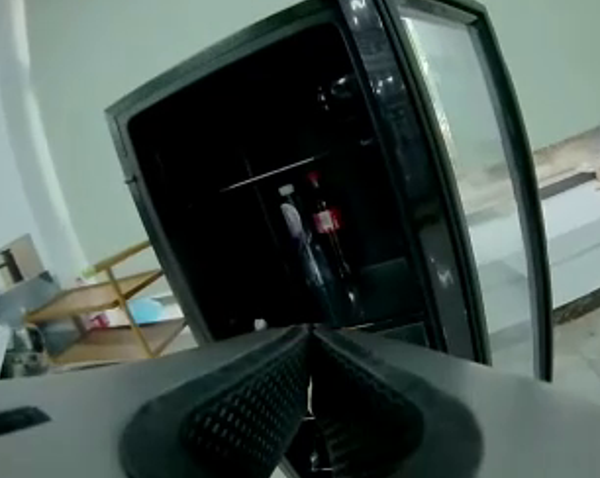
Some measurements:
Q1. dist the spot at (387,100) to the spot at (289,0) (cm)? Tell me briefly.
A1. Best guess: 93.6cm.

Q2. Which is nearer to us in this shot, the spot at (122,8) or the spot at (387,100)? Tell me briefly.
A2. The spot at (387,100) is in front.

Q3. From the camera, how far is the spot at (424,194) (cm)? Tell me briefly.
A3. Roughly 25.5cm from the viewpoint.

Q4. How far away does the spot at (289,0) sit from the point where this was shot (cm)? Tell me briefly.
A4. Somewhere near 82.6cm.

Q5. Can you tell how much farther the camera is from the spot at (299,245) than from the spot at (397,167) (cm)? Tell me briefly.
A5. The spot at (299,245) is farther by 40.5cm.

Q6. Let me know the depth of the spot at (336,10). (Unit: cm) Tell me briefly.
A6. The depth is 23.8cm.

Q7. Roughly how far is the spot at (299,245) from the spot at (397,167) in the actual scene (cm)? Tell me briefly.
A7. 42.3cm

